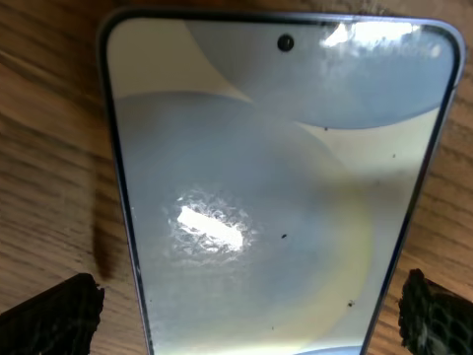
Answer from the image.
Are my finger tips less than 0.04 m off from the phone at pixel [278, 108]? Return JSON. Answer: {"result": false}
